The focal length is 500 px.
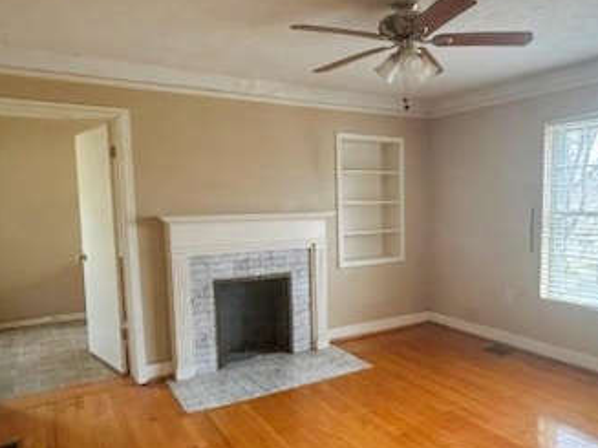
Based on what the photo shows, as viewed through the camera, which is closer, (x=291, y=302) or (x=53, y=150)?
(x=291, y=302)

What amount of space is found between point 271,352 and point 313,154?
1.85m

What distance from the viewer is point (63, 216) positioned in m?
6.50

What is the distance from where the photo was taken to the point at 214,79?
4278 mm

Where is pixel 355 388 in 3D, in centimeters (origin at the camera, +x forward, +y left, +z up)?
(366, -44, -123)

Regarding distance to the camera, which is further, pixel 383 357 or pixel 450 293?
pixel 450 293

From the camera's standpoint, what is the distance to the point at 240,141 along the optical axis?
442 centimetres

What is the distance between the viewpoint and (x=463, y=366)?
394cm

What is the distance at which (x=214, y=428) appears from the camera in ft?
10.4

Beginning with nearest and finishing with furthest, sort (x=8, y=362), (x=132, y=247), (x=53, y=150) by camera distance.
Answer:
(x=132, y=247)
(x=8, y=362)
(x=53, y=150)

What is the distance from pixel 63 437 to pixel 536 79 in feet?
14.0

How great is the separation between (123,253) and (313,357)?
5.75 feet

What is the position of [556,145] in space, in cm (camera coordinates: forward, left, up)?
(397, -217, 66)

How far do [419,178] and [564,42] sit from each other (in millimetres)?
2318

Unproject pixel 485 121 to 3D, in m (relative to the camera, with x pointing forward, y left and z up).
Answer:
(4.61, -1.79, 0.97)

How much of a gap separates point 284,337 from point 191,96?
2194 mm

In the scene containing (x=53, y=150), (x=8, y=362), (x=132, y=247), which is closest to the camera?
(x=132, y=247)

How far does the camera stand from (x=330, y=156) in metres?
4.82

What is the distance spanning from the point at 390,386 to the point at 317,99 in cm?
261

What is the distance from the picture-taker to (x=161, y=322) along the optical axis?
4.14 m

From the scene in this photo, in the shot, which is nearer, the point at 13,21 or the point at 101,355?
the point at 13,21

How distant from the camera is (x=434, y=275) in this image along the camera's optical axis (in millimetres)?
5363

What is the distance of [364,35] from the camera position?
2.43 m
